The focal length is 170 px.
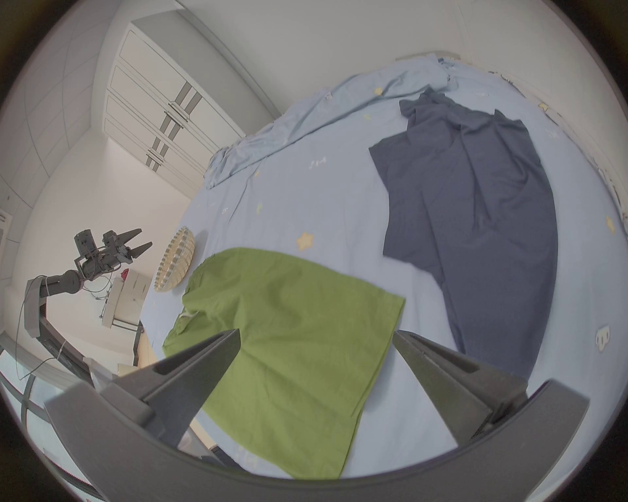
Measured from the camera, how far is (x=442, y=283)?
0.522ft

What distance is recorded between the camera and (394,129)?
12.97 inches

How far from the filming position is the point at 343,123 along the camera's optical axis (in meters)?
0.463

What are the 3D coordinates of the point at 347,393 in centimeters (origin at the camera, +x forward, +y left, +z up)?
(15.3, -3.8, -15.7)

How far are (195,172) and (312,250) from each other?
2034 millimetres

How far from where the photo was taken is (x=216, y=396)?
22.0 centimetres

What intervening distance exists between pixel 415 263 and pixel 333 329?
127 millimetres

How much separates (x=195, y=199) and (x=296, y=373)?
1.359 meters

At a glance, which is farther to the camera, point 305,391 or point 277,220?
point 277,220

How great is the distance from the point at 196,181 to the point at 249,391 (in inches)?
88.20

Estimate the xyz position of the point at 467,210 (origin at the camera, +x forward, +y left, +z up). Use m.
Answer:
(0.171, -0.201, 0.053)

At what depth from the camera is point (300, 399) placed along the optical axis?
0.567ft

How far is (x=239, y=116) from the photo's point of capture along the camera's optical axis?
1.041 metres

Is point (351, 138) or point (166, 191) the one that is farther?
point (166, 191)

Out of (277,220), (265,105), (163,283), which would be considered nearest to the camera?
(277,220)

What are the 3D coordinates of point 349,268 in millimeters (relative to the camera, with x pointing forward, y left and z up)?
(235, -50, -24)

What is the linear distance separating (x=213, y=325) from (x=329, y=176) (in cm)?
40.8

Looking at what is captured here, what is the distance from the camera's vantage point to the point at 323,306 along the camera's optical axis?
0.692 ft

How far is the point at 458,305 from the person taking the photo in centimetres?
13.4

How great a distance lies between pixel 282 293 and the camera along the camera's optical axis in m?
0.243

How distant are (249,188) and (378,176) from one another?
45.5cm

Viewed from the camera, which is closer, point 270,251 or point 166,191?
point 270,251

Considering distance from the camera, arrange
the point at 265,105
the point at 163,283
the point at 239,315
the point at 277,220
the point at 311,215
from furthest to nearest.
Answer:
1. the point at 265,105
2. the point at 163,283
3. the point at 277,220
4. the point at 311,215
5. the point at 239,315
